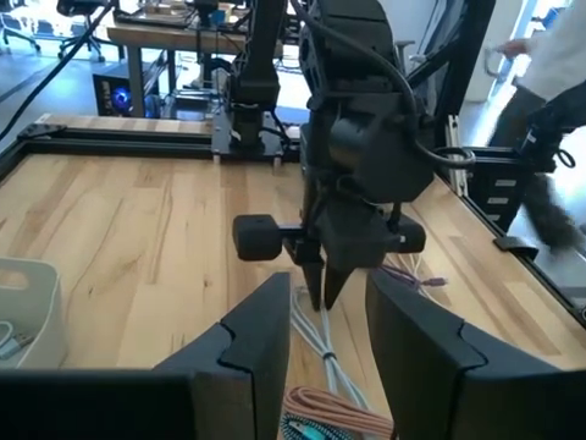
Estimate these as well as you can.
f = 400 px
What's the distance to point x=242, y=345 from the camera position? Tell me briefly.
About 6.6 cm from the camera.

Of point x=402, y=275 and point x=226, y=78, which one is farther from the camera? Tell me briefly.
Point x=226, y=78 is more distant.

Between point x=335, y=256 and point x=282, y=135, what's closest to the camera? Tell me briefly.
Point x=335, y=256 is in front.

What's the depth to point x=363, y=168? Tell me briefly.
About 26.4 cm from the camera.

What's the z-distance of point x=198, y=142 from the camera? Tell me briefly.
Depth: 74.8 cm.

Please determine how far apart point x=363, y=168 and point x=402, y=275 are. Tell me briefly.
About 24.5 cm, straight-line.

